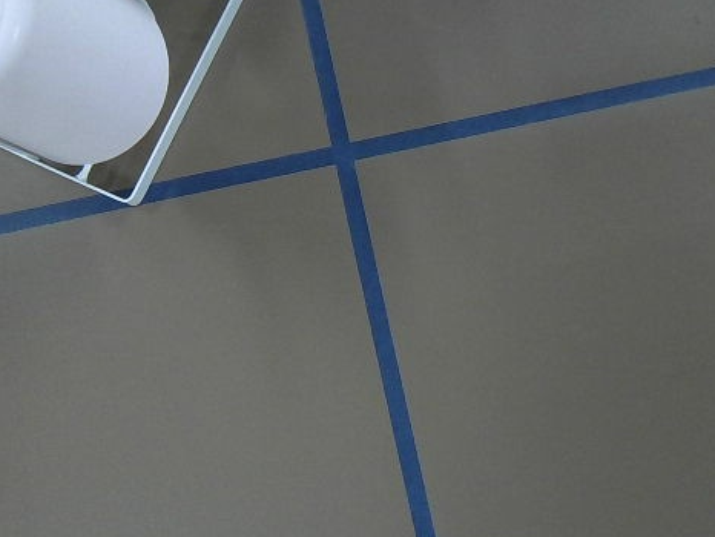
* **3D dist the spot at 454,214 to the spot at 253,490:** 18 centimetres
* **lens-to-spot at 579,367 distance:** 37 centimetres
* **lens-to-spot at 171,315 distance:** 38 centimetres
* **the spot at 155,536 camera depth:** 37 centimetres
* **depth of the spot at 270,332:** 38 centimetres
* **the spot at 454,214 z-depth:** 38 centimetres
